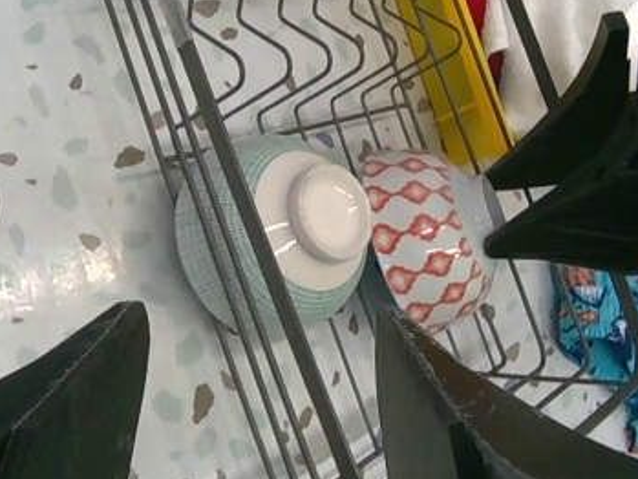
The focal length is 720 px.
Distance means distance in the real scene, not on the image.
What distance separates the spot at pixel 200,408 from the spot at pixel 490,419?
Estimated: 30.3 centimeters.
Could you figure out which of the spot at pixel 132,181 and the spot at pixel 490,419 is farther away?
The spot at pixel 132,181 sits farther back.
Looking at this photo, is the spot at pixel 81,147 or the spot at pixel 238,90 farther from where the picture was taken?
I think the spot at pixel 238,90.
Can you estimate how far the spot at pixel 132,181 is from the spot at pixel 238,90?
Just about 9.8 centimeters.
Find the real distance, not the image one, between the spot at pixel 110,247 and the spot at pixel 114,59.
Roughly 10.6 centimeters.
